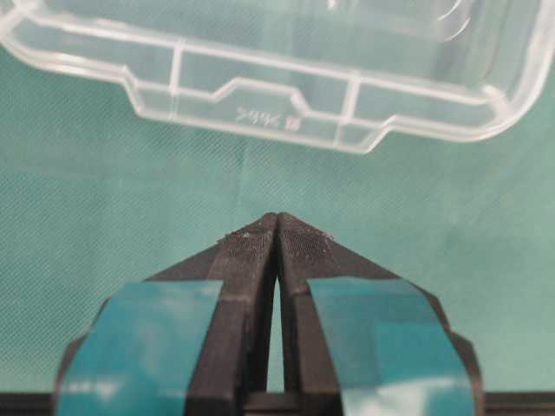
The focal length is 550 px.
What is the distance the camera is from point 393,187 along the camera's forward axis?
22.6cm

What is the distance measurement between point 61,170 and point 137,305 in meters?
0.152

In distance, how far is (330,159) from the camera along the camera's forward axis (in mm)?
221

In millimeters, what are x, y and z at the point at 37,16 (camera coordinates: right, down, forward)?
(-81, -66, 194)

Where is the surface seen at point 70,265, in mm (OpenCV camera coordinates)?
(-81, 25, 226)

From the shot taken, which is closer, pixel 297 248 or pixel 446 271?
pixel 297 248

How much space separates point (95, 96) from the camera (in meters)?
0.208

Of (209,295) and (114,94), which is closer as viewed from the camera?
(209,295)

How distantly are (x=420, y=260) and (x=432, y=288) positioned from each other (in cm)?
1.5

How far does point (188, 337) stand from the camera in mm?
72

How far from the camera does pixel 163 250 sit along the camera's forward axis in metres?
0.227

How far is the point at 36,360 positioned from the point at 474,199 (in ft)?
0.652

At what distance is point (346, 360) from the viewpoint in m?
0.069

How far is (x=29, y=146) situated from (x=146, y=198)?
49mm

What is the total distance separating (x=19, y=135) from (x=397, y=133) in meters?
0.147

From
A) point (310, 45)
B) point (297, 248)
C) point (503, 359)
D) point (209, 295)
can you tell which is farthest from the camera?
point (503, 359)

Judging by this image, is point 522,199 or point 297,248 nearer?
point 297,248

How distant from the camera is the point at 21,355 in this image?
9.29 inches

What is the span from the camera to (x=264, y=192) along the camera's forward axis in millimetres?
223

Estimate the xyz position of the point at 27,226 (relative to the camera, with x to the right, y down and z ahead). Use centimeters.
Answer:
(-9.7, 0.9, 22.1)

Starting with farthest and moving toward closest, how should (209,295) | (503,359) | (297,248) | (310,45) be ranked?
(503,359) > (310,45) > (297,248) > (209,295)

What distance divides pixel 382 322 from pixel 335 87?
143 millimetres

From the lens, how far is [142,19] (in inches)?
7.91
